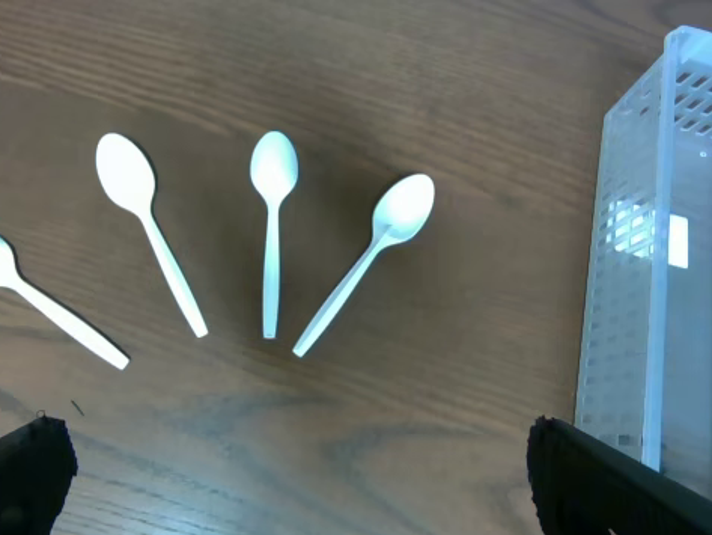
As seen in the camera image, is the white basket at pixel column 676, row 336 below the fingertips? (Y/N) N
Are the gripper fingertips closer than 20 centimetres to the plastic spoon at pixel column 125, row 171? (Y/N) N
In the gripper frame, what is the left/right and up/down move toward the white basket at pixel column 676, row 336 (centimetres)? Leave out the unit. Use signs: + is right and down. 29.2, 13.5
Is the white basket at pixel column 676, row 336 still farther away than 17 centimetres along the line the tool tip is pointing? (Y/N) Y
